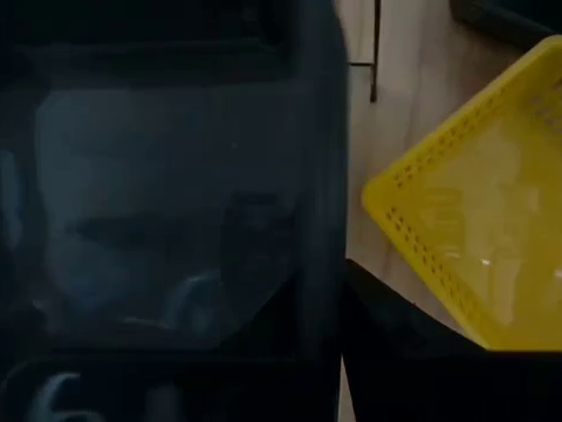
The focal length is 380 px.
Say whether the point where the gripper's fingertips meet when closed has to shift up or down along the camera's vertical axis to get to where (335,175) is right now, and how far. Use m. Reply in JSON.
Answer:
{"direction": "up", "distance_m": 0.028}

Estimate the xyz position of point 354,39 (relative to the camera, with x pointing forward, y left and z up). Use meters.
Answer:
(0.234, -0.046, 0.107)

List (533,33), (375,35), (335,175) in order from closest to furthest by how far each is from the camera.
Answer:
1. (335,175)
2. (533,33)
3. (375,35)

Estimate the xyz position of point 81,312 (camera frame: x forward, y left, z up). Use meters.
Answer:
(0.210, 0.108, -0.055)

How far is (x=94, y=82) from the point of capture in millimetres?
204

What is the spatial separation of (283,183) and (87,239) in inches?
4.38

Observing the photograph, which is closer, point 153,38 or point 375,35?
point 153,38

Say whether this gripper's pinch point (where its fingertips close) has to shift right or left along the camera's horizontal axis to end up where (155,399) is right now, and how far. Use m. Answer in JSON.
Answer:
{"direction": "left", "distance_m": 0.027}

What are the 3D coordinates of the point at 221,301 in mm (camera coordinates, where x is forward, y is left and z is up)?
(195, 30, -47)

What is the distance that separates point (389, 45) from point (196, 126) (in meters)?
0.128

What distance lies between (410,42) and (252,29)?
0.331 ft

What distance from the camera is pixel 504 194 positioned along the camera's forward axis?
21.4cm

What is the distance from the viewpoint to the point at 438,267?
0.700ft

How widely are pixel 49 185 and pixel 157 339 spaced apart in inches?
4.04

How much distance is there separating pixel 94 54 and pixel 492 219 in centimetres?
23.8

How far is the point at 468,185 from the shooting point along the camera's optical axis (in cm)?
21.9

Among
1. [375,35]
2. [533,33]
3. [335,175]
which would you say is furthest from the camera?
[375,35]

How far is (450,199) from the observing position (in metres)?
0.222

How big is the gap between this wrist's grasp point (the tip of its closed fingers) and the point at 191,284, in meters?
0.110

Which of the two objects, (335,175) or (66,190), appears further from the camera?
(66,190)

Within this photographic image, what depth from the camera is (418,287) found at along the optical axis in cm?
23.0

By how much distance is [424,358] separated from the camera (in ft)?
0.181

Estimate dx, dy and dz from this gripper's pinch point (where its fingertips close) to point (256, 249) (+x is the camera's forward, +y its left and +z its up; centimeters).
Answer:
(8.5, 2.7, 0.1)

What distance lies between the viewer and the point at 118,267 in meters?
0.205

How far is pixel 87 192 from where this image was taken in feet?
0.680
